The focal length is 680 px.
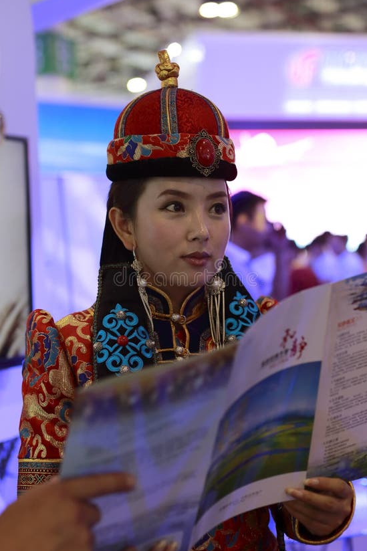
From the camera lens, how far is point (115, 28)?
810 cm

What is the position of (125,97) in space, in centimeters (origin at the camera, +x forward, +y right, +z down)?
(595, -51, -156)

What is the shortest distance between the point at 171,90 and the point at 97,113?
4.59 m

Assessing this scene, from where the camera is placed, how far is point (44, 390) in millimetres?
1111

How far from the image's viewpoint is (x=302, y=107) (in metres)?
3.52

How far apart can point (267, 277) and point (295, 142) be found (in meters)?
0.73

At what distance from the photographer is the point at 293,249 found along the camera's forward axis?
136 inches

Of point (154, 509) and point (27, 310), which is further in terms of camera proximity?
point (27, 310)

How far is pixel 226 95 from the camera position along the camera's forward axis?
11.2ft

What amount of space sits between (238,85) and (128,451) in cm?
298

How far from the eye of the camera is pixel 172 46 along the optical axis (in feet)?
13.5

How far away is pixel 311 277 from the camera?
11.4ft

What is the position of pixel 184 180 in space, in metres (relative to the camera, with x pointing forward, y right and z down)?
(1.12, 0.00, -0.16)

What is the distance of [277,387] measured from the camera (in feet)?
2.90

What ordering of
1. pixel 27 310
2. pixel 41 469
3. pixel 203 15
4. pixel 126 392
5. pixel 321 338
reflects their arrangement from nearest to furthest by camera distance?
pixel 126 392, pixel 321 338, pixel 41 469, pixel 27 310, pixel 203 15

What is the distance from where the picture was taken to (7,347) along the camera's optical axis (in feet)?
8.88

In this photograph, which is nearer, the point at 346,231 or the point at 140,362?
the point at 140,362

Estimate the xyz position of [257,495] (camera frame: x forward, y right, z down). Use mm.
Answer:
(931, 101, 302)

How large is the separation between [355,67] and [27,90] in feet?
5.67

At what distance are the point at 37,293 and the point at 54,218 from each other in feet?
7.23

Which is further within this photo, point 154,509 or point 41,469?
point 41,469

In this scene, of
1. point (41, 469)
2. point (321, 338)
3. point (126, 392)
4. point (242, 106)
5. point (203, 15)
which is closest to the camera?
point (126, 392)

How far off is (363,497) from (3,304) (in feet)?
5.29
